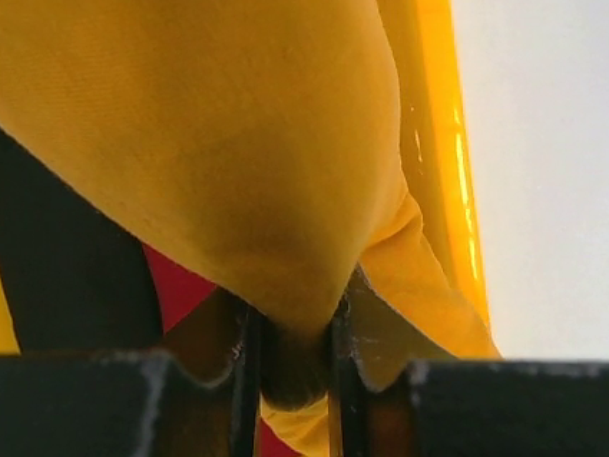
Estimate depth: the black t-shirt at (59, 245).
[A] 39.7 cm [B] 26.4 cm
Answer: B
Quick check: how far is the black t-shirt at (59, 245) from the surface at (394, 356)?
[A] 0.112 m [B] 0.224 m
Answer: B
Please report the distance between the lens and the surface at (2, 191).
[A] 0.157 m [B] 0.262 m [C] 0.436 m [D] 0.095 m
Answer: B
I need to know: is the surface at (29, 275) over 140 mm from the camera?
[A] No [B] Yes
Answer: B
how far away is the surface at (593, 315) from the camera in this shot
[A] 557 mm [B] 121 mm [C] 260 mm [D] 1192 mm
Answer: C
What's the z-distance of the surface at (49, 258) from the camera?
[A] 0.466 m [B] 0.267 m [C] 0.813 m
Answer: B
